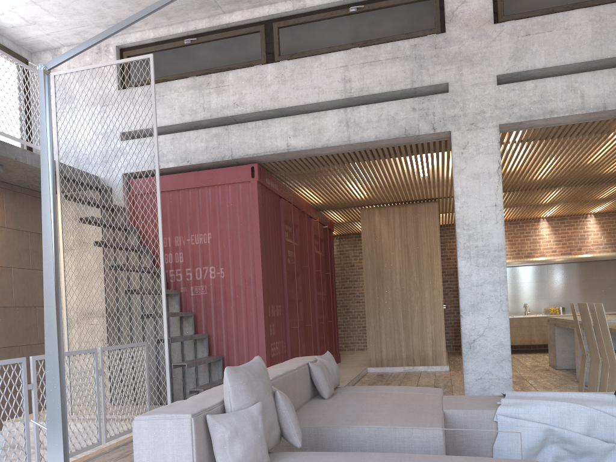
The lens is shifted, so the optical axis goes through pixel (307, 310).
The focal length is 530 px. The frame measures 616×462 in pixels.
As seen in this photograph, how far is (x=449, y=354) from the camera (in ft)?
43.3

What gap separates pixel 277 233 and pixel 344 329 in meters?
7.17

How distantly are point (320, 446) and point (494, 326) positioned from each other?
3.16 meters

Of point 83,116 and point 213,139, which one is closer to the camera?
point 213,139

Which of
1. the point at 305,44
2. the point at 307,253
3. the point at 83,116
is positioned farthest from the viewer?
the point at 307,253

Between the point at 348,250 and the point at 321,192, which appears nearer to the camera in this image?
the point at 321,192

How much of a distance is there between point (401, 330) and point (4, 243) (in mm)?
6715

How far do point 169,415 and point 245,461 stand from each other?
45cm

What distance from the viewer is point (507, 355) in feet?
19.6

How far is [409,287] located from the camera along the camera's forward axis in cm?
1007

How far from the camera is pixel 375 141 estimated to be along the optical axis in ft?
20.8

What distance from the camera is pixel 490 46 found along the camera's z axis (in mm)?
5974

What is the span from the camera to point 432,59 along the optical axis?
6132mm

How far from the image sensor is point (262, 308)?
6.79 m

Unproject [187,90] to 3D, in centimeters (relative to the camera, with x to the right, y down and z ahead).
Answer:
(-157, -288, 691)

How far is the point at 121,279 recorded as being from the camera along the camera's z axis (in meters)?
7.19

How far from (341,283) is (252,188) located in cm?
784

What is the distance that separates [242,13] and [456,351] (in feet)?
31.9

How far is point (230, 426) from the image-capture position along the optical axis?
2648 mm

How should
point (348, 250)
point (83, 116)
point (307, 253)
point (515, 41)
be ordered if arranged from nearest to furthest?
point (515, 41) < point (83, 116) < point (307, 253) < point (348, 250)

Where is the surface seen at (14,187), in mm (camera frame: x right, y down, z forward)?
(-3803, -1596, 6841)

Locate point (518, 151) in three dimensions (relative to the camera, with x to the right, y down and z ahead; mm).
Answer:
(2836, -2139, 7116)

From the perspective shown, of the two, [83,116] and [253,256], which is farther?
[83,116]
